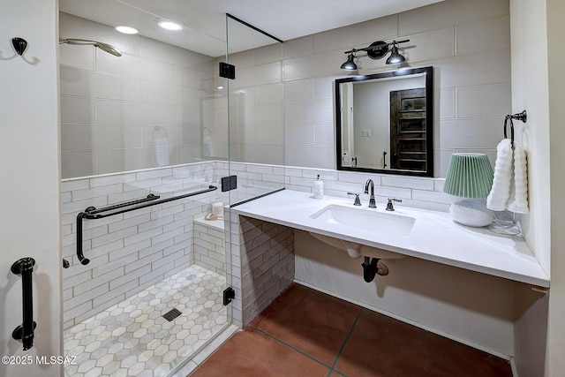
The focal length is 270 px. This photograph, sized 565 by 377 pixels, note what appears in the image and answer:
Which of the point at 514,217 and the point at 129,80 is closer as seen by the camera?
the point at 514,217

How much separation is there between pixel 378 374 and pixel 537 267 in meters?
1.03

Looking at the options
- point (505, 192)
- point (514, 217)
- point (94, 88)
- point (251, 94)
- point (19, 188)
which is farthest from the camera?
point (251, 94)

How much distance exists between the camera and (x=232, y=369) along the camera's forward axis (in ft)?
5.23

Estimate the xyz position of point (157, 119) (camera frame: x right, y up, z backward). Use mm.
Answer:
(-1059, 584, -2270)

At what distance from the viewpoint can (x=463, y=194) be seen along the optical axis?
1396 mm

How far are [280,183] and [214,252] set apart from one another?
2.92 feet

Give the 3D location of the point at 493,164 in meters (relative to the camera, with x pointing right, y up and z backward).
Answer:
(1.22, 0.14, -1.54)

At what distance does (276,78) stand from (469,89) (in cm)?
140

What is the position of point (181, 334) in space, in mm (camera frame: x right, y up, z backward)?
(-708, -1021, -1876)

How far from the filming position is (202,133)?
255 centimetres

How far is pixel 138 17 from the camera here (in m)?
1.86

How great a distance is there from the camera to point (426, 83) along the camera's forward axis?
1665 mm

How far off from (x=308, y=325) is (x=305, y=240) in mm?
671

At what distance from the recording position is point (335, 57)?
2006mm

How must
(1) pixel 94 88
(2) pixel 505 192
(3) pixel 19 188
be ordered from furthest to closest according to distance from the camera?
(1) pixel 94 88
(2) pixel 505 192
(3) pixel 19 188

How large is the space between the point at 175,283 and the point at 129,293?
364mm

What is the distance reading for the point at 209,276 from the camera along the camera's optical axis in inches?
98.3

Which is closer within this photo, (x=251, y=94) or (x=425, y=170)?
(x=425, y=170)

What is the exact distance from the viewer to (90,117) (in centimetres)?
188

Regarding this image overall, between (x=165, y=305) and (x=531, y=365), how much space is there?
228 centimetres

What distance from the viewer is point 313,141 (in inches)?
86.0

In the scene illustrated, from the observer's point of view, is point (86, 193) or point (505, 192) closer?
point (505, 192)
